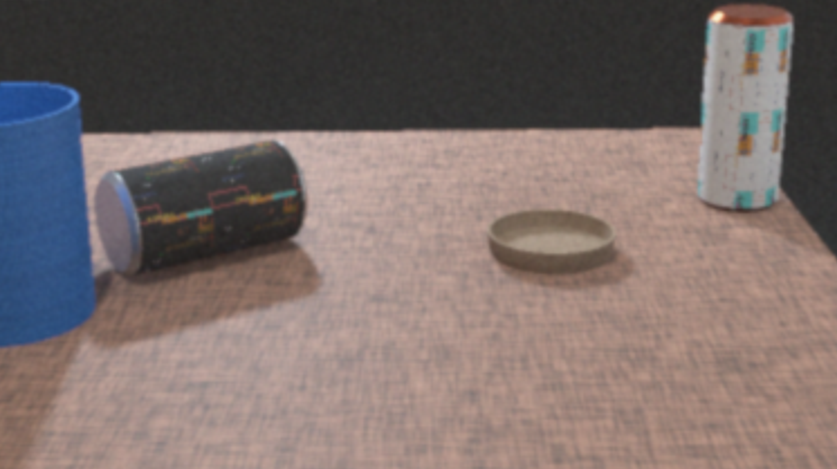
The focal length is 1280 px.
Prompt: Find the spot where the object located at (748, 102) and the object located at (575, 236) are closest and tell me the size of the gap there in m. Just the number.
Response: 0.099

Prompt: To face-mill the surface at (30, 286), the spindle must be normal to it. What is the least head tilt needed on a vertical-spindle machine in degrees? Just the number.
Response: 89

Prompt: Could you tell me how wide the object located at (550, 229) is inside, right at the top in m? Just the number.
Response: 0.076

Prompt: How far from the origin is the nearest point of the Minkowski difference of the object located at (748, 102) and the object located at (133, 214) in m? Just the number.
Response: 0.276

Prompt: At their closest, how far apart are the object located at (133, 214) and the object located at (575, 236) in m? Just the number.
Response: 0.115

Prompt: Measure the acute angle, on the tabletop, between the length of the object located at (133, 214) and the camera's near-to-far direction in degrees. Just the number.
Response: 56

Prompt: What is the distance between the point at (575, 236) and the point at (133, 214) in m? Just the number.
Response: 0.283

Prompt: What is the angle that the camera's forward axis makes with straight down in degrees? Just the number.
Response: 69

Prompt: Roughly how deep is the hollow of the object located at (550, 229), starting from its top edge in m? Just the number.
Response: 0.011

